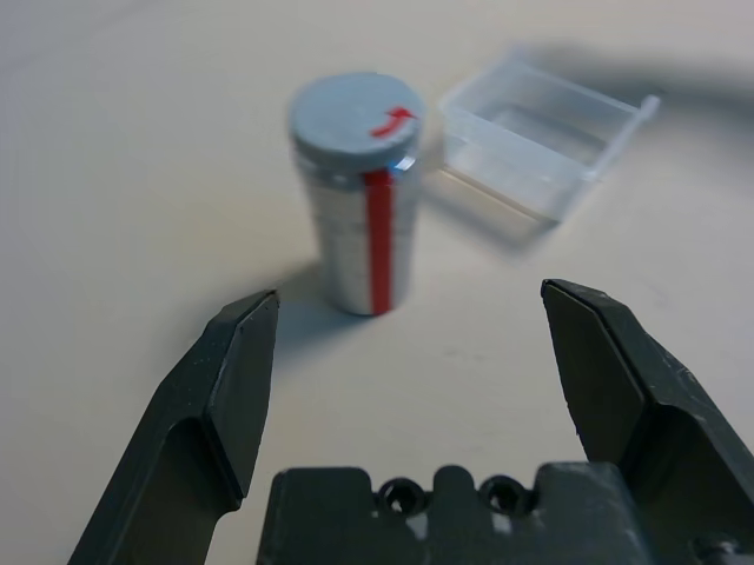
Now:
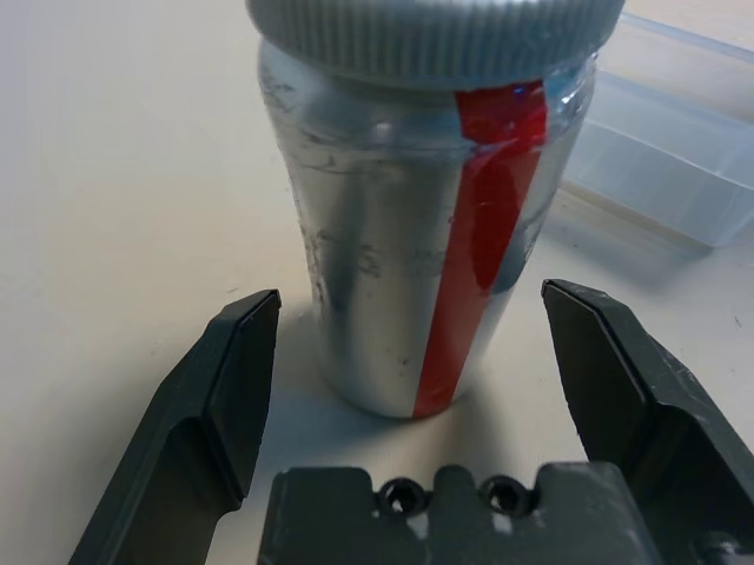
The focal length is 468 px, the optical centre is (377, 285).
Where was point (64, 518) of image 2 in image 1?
hidden
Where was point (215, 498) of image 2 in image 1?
on the gripper
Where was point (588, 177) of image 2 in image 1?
[484, 175]
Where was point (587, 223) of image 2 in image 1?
[478, 207]
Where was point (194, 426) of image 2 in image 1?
on the gripper
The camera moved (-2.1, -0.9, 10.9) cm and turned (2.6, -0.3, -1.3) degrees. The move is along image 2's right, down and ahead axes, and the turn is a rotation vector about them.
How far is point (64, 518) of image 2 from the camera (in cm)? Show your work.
Same point in image 1: hidden, so can't triangulate
Depth by eye ≈ 12.1 cm
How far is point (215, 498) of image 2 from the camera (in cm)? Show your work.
Same point in image 1: it moves with the camera, so can't triangulate
Depth by eye ≈ 8.5 cm
